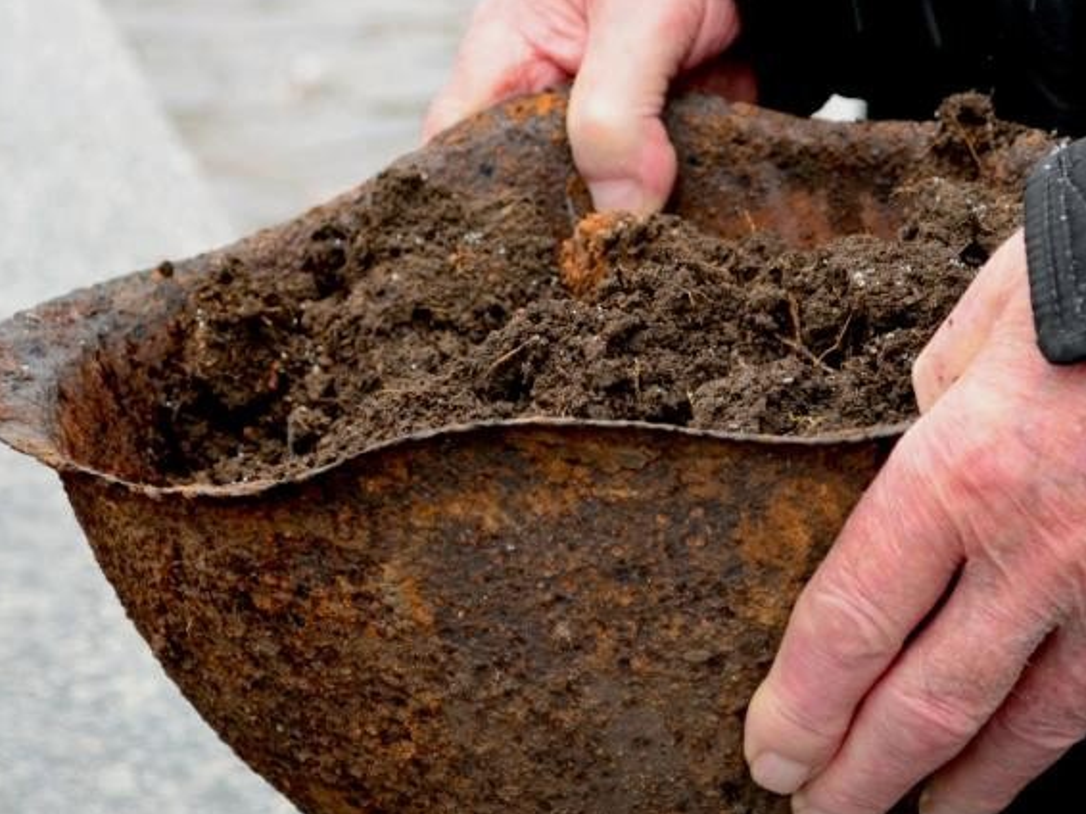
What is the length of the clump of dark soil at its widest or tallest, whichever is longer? It's about 9.5 inches long.
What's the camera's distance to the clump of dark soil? About 35.1 inches from the camera.
